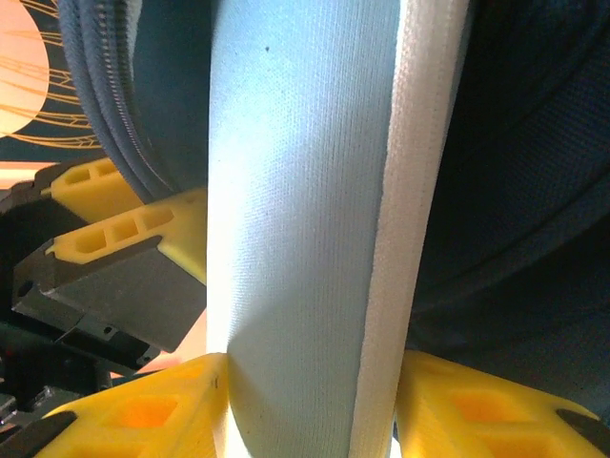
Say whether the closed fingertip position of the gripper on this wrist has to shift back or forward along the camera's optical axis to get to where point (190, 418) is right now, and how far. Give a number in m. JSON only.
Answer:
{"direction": "back", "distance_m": 0.031}

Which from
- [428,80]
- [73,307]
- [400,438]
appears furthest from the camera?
[73,307]

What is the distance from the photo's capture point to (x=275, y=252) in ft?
0.24

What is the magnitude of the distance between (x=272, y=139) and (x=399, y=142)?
2.3 cm

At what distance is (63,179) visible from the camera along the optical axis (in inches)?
6.21

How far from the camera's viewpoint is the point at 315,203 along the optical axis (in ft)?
0.22

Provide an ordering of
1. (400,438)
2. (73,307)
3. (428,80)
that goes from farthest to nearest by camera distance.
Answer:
(73,307) > (400,438) > (428,80)

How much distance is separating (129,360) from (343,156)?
13.9cm

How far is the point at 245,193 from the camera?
0.07 metres

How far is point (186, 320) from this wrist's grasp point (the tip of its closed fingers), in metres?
0.08

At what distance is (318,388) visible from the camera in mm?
73

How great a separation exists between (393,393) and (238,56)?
72 mm

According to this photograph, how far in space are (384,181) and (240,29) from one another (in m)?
0.04

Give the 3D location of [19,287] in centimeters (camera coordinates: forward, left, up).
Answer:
(12.4, 9.5, -1.8)

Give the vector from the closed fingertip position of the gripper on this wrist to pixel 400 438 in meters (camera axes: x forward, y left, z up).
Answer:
(-0.008, -0.020, -0.012)

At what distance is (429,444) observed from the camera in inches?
2.63

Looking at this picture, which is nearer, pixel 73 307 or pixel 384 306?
pixel 384 306

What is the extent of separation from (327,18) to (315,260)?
0.04m

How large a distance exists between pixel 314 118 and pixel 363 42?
1.4 centimetres

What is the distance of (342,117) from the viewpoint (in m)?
0.06

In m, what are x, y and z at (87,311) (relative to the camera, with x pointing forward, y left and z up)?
(0.126, 0.073, -0.026)

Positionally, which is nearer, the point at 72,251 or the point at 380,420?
the point at 380,420

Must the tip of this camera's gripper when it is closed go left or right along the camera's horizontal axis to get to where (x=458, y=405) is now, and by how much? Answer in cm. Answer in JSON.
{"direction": "right", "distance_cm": 2.6}

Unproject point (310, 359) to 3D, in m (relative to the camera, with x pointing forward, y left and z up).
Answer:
(0.073, -0.001, -0.024)

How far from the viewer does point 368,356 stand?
7.1 cm

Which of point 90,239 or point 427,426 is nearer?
point 427,426

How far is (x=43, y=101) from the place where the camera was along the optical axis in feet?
1.93
